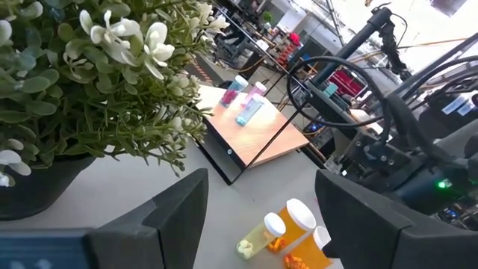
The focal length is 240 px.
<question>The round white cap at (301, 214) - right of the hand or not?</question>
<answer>yes</answer>
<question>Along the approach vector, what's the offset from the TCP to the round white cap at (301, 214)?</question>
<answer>The round white cap at (301, 214): 15.1 cm.</answer>
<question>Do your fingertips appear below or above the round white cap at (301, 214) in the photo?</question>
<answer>The fingertips appear above the round white cap at (301, 214) in the photo.</answer>
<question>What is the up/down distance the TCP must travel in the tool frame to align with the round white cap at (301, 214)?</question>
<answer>Go 13.6 cm down.</answer>
